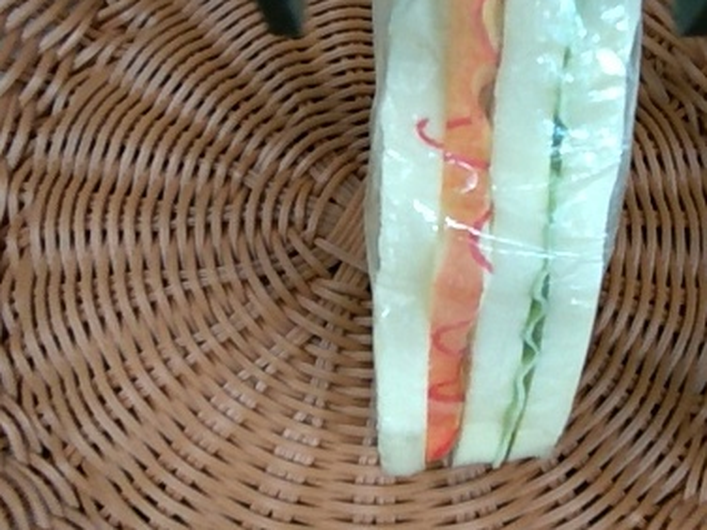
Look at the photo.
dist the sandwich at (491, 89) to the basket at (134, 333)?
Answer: Approx. 12.7 cm
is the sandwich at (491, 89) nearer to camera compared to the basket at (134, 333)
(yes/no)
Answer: Yes
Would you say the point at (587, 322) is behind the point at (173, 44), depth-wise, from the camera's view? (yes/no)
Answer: No
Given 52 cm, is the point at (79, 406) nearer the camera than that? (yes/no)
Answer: Yes
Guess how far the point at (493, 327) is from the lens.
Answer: Approx. 16.0 cm
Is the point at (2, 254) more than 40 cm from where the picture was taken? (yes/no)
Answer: No
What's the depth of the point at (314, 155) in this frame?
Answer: Approx. 22.7 cm
